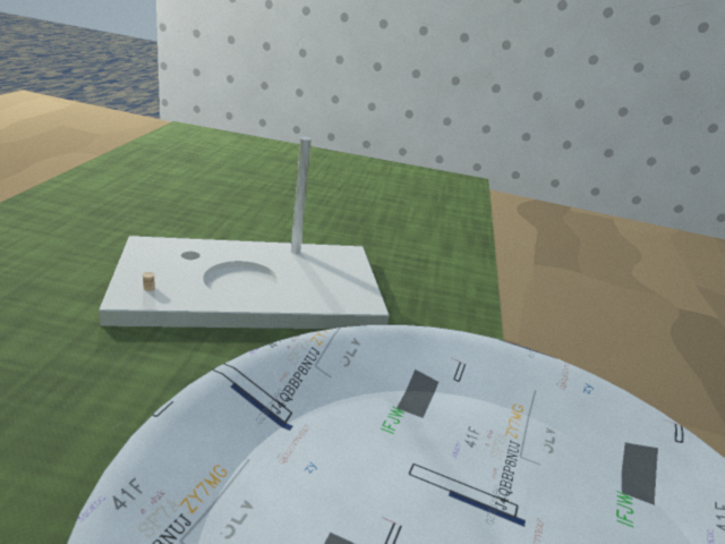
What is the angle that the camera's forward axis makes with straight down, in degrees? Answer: Roughly 62 degrees
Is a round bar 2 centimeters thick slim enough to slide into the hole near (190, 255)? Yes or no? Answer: No
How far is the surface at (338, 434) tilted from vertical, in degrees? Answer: Roughly 90 degrees
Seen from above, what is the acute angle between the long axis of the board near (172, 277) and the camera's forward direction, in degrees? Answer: Roughly 76 degrees
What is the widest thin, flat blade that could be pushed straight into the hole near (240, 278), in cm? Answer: Roughly 4 centimeters
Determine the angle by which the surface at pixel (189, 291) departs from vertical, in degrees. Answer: Roughly 90 degrees
